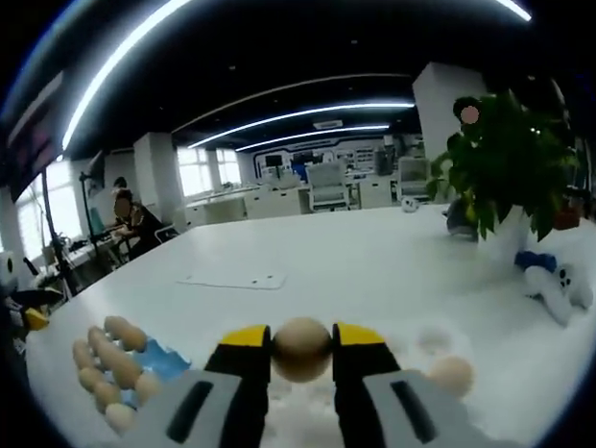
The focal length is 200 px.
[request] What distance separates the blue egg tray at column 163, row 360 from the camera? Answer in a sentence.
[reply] The camera is separated from the blue egg tray at column 163, row 360 by 0.5 ft.
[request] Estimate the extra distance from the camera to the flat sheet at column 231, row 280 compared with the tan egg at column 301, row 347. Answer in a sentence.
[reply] Subtracting the depth of the tan egg at column 301, row 347 from that of the flat sheet at column 231, row 280 gives 1.0 ft.
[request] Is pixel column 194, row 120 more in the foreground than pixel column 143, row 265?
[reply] no
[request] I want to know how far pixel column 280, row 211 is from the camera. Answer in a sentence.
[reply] Measured from the camera, pixel column 280, row 211 is 8.6 ft away.
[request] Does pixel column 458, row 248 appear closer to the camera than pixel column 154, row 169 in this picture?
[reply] yes
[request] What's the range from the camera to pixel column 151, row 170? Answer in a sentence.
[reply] As far as I can tell, pixel column 151, row 170 is 10.4 ft from the camera.
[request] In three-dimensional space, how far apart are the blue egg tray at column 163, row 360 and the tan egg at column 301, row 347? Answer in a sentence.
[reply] The direct distance between the blue egg tray at column 163, row 360 and the tan egg at column 301, row 347 works out to 0.7 ft.
